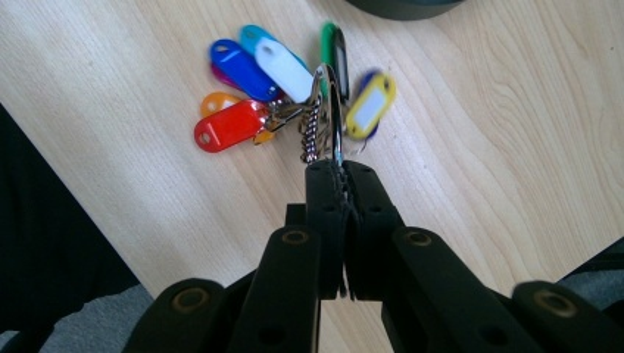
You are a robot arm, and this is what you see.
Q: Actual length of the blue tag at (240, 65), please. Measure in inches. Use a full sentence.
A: End to end, the blue tag at (240, 65) spans about 1.9 inches.
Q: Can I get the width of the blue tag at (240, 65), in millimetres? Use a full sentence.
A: The width of the blue tag at (240, 65) is 17 millimetres.
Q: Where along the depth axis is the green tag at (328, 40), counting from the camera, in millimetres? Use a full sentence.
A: Relative to the camera, the green tag at (328, 40) sits at a depth of 197 millimetres.
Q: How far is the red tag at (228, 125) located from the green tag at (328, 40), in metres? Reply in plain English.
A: Straight-line distance, the red tag at (228, 125) to the green tag at (328, 40): 0.081 metres.
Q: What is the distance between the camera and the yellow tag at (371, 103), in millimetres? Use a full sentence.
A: Looking through the camera, the yellow tag at (371, 103) is about 213 millimetres away.
